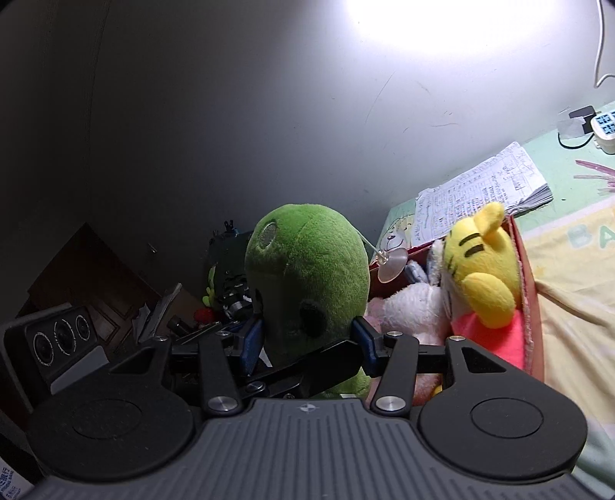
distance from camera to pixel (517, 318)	16.6 centimetres
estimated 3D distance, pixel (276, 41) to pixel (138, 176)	98.1 centimetres
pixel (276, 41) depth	54.4 centimetres
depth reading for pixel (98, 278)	204.1 centimetres
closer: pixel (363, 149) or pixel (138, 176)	Pixel (363, 149)
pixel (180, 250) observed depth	149.3 centimetres
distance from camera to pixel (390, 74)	51.1 centimetres
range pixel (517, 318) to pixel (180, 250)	158.8 centimetres
